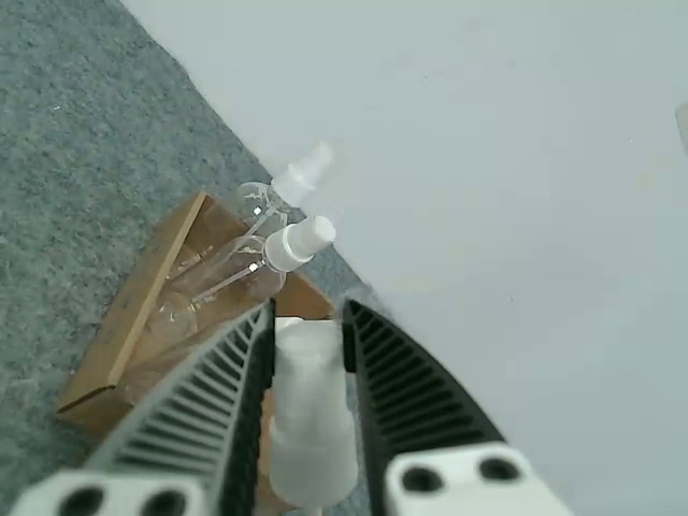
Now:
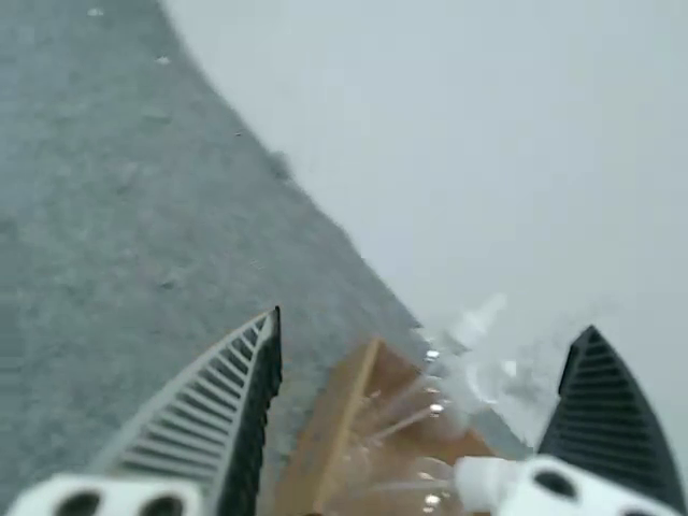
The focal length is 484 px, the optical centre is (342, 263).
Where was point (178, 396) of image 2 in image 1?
on the gripper
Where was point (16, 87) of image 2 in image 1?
out of view
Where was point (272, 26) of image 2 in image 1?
out of view
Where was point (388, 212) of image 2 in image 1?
[240, 46]
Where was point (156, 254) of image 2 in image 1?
out of view
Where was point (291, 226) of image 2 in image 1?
[107, 58]
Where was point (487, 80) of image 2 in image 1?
out of view
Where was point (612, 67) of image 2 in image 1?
out of view
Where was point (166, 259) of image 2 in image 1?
out of view
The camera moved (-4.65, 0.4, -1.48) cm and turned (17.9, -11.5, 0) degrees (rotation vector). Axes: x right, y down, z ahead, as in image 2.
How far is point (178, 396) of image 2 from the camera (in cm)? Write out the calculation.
Same point in image 1: it moves with the camera, so can't triangulate
Depth ≈ 9.4 cm
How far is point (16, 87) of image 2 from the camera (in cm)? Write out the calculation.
Same point in image 1: out of view, so can't triangulate
Depth ≈ 31.2 cm
